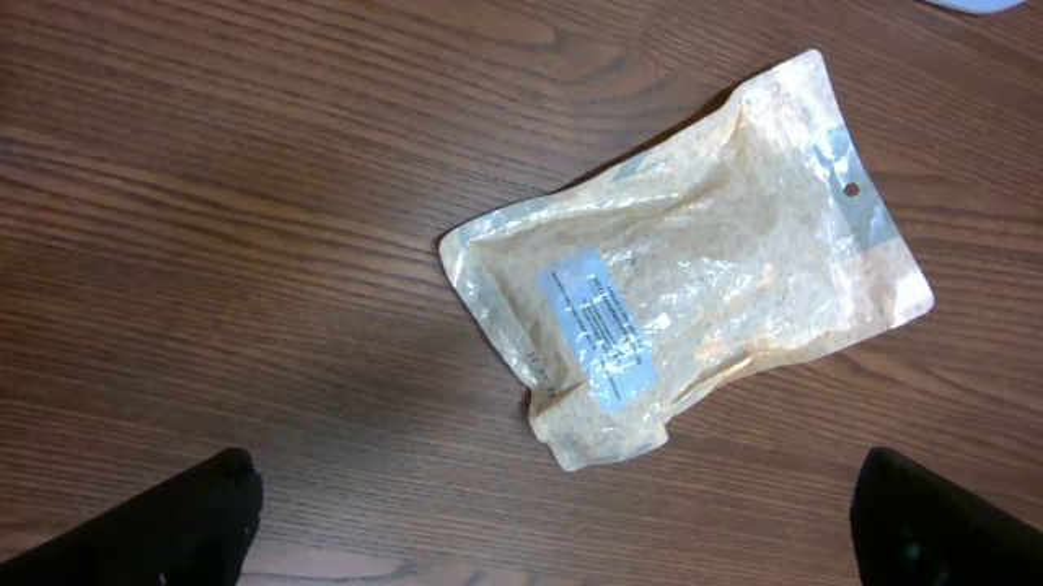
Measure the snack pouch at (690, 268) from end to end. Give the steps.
Real span ≈ 22.2 cm
Endpoints: (507, 361), (868, 180)
Span in the image = √((868 − 507)² + (361 − 180)²) = 404 px
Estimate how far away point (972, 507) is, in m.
0.069
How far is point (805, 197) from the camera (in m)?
0.283
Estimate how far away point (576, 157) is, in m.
0.278
